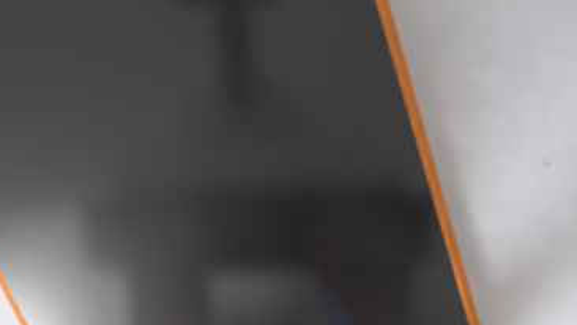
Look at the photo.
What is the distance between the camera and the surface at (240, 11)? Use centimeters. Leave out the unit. 9
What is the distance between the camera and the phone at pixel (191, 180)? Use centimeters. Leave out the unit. 10
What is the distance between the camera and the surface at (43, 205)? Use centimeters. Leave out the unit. 10
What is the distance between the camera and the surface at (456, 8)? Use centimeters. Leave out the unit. 10
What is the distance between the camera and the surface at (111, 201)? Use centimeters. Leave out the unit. 10
